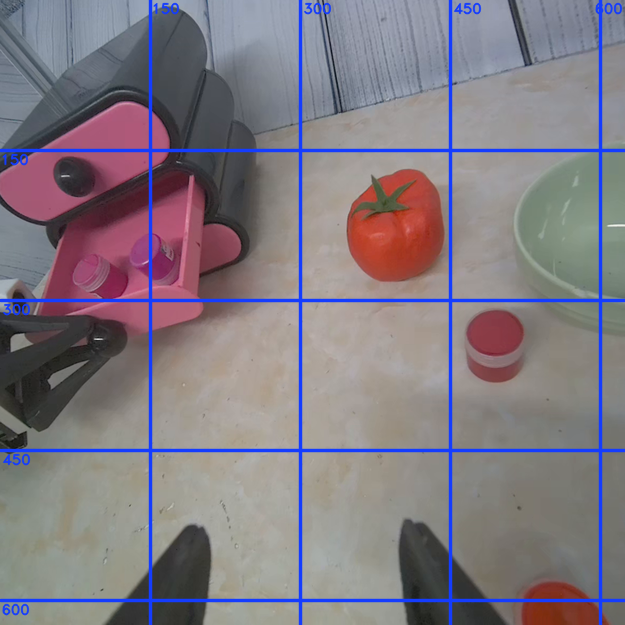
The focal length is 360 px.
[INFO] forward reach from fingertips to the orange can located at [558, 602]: 22 mm.
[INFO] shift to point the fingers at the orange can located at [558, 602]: Right: 103 mm, down: 72 mm.
